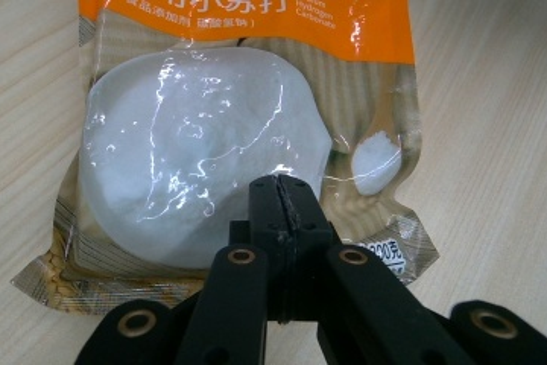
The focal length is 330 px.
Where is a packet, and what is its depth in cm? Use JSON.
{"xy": [341, 43], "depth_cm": 14.3}
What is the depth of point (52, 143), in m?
0.143
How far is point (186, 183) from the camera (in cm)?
10.9
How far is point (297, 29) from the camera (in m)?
0.137
